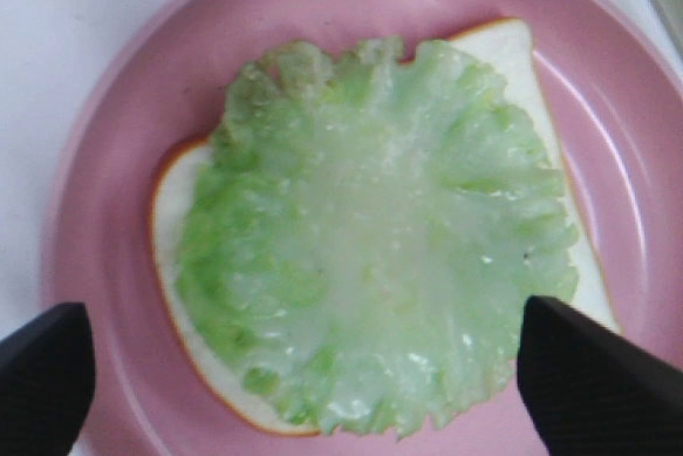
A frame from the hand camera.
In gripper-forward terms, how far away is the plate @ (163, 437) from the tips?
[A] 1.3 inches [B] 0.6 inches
[A] 1.3 inches
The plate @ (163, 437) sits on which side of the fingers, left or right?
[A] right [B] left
[B] left
